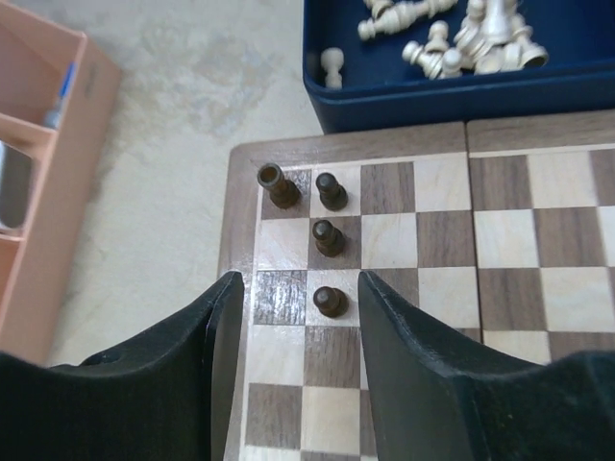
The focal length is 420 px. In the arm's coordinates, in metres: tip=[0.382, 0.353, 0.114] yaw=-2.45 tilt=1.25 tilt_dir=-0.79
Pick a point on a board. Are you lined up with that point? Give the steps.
Board: pixel (529, 232)
Spot straight below the gripper: (335, 309)
Error right in the picture ≈ 0.097 m
Error up in the picture ≈ 0.036 m
Picture right, in the arm's axes = (cos(yaw), sin(yaw)) = (cos(-2.45), sin(-2.45)) = (-0.770, -0.638)
Picture up, in the arm's axes = (-sin(yaw), cos(yaw)) = (0.638, -0.770)
Move = error right × picture right + error up × picture up = 0.097 × (-0.770, -0.638) + 0.036 × (0.638, -0.770) = (-0.052, -0.090) m
Target = tip + move = (0.382, 0.353) + (-0.052, -0.090) = (0.330, 0.263) m
Length of the move = √((-0.052)² + (-0.090)²) = 0.104 m
Lined up (within 0.02 m)? 0.104 ≥ 0.02, so no
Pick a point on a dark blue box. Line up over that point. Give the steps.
Dark blue box: pixel (609, 38)
Spot straight below the gripper: (335, 309)
Error right in the picture ≈ 0.165 m
Error up in the picture ≈ 0.159 m
Picture right, in the arm's axes = (cos(yaw), sin(yaw)) = (cos(-2.45), sin(-2.45)) = (-0.770, -0.638)
Picture up, in the arm's axes = (-sin(yaw), cos(yaw)) = (0.638, -0.770)
Move = error right × picture right + error up × picture up = 0.165 × (-0.770, -0.638) + 0.159 × (0.638, -0.770) = (-0.026, -0.228) m
Target = tip + move = (0.382, 0.353) + (-0.026, -0.228) = (0.356, 0.125) m
Length of the move = √((-0.026)² + (-0.228)²) = 0.229 m
Already lined up (within 0.02 m)? 0.229 ≥ 0.02, so no
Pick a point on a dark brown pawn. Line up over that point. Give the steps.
Dark brown pawn: pixel (283, 192)
Spot straight below the gripper: (335, 309)
Error right in the picture ≈ -0.028 m
Error up in the picture ≈ 0.067 m
Picture right, in the arm's axes = (cos(yaw), sin(yaw)) = (cos(-2.45), sin(-2.45)) = (-0.770, -0.638)
Picture up, in the arm's axes = (-sin(yaw), cos(yaw)) = (0.638, -0.770)
Move = error right × picture right + error up × picture up = -0.028 × (-0.770, -0.638) + 0.067 × (0.638, -0.770) = (0.064, -0.034) m
Target = tip + move = (0.382, 0.353) + (0.064, -0.034) = (0.446, 0.319) m
Length of the move = √(0.064² + (-0.034)²) = 0.072 m
Already lined up (within 0.02 m)? 0.072 ≥ 0.02, so no
